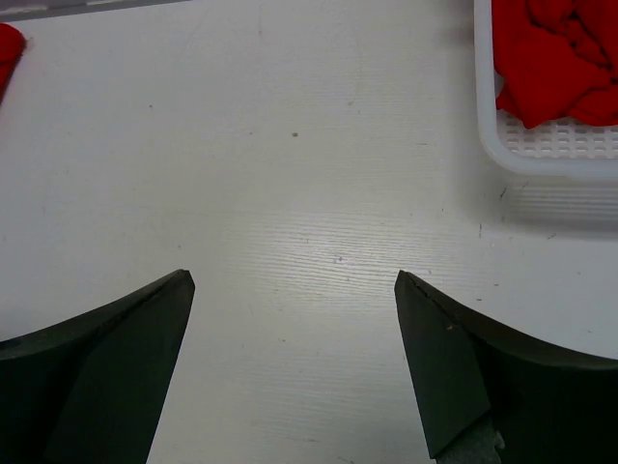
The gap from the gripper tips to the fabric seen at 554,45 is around 37.4 cm.
